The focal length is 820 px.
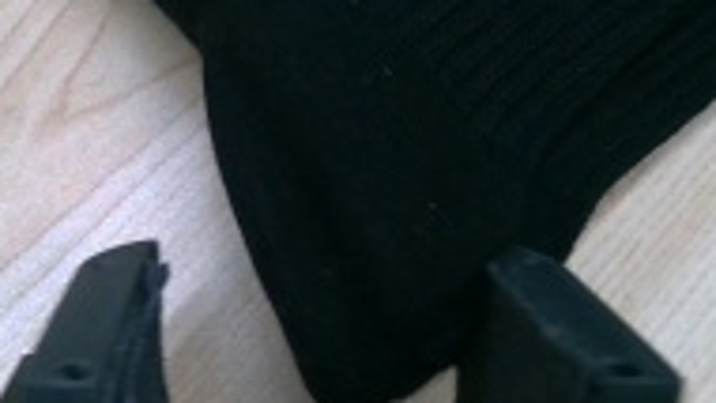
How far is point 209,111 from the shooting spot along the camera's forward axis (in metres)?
0.106

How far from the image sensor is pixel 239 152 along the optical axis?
0.102m

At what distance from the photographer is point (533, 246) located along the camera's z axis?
0.107m

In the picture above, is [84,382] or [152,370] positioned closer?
[84,382]

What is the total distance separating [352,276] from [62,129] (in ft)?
0.194

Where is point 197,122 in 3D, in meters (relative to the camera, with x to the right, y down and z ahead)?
(-0.026, -0.013, 0.131)

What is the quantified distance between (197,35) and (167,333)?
4.4cm

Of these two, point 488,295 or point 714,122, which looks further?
point 714,122

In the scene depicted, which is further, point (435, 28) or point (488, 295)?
point (435, 28)

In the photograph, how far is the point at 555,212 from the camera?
113 mm

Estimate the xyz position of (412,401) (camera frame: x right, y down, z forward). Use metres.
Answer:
(0.008, 0.030, 0.124)

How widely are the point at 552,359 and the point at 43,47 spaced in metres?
0.095

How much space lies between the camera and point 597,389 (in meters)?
0.071

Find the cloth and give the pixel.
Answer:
(488, 50)

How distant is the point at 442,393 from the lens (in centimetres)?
12.5

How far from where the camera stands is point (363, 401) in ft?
0.322

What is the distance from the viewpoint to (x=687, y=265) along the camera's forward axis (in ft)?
0.450
